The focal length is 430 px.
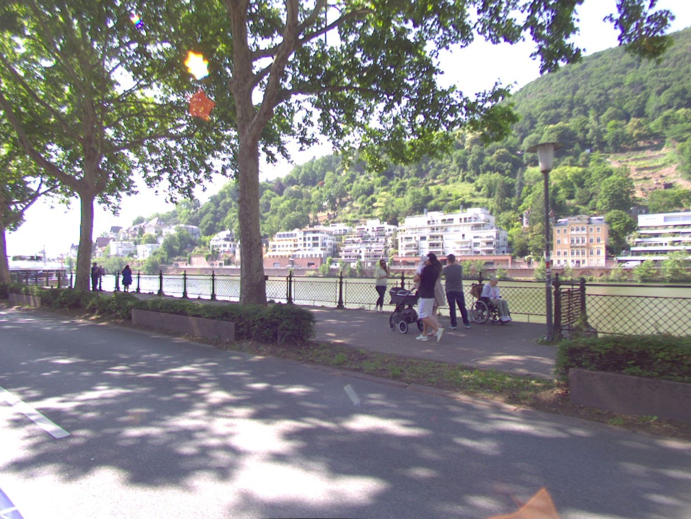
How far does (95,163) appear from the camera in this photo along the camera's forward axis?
17.8 meters

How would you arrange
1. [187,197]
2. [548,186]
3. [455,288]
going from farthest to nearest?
[187,197] → [455,288] → [548,186]

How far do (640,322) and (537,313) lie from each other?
351 centimetres

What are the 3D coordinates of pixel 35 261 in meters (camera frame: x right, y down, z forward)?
(-56.29, 0.39, 74.30)

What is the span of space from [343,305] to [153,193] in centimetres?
1720

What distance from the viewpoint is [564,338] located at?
8.52 m

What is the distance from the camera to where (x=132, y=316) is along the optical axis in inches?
441

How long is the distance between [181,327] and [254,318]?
8.74ft

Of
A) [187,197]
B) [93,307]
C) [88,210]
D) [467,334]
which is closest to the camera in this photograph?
[467,334]

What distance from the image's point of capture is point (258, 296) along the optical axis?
11.4 m

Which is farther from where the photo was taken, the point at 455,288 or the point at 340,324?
the point at 340,324

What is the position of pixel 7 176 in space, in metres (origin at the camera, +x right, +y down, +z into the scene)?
(-22.10, -5.26, 26.59)

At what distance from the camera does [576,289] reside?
9986 mm

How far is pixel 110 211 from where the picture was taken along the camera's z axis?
34.5 m

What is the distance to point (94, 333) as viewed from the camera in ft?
32.4

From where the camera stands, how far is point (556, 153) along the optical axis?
8517 mm

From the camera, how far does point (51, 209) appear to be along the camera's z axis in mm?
34159

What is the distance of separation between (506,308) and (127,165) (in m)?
28.2

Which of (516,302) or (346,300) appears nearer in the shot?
(516,302)

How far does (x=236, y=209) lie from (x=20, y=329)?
6.25 m

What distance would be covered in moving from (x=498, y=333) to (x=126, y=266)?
22.1 metres

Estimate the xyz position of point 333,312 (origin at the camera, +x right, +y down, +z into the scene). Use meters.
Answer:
(-0.41, 1.65, 13.89)

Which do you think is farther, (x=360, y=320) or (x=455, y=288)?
(x=360, y=320)
